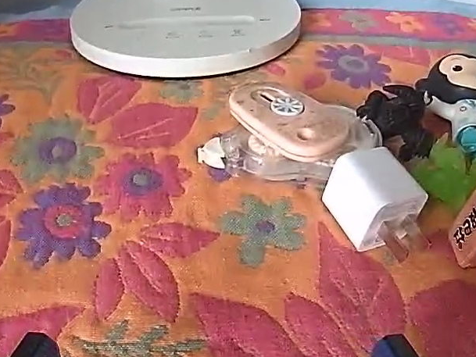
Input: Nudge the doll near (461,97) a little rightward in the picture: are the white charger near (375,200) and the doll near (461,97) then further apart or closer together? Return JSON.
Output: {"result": "further apart"}
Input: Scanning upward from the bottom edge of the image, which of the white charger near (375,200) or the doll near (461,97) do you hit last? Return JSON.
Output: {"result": "the doll"}
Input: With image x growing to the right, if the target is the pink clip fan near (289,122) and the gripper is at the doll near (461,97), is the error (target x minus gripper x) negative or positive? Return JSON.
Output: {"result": "negative"}
